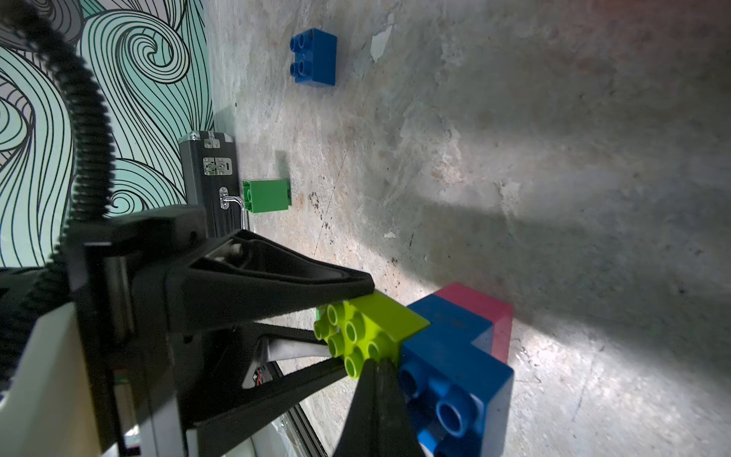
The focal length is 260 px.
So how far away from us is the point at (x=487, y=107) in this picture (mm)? 117
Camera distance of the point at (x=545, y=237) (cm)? 10.5
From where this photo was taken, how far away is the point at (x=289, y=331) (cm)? 15.1
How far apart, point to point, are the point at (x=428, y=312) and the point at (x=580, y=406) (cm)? 6.8
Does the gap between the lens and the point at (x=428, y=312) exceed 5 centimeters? yes
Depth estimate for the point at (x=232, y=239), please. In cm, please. 12.0
